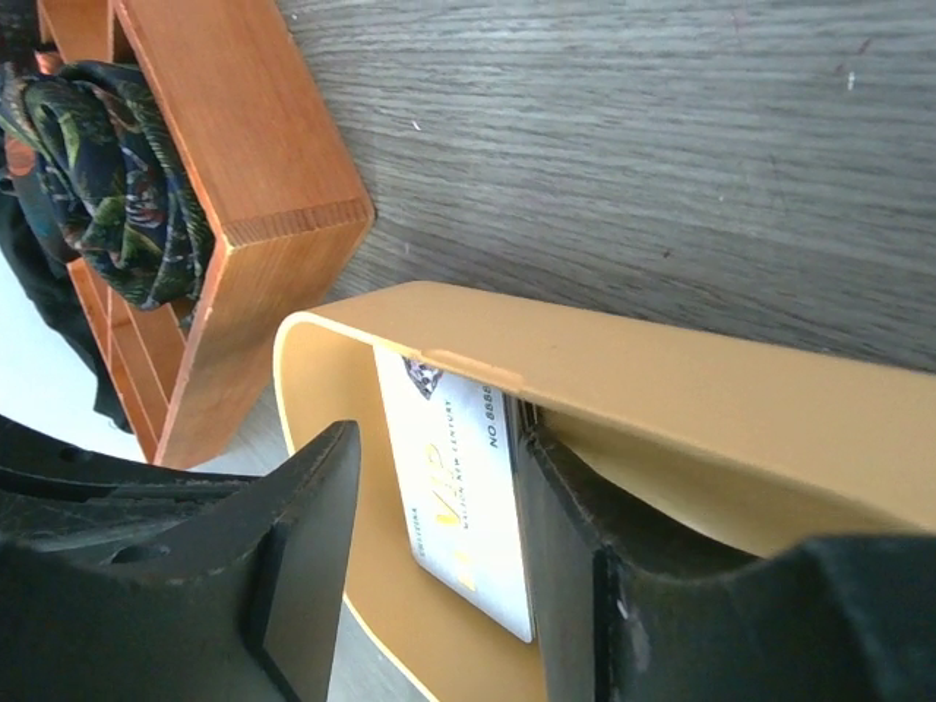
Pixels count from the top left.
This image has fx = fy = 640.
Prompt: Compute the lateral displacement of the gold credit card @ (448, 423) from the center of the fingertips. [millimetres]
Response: Right by 3 mm

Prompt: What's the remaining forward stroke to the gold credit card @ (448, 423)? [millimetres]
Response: 5 mm

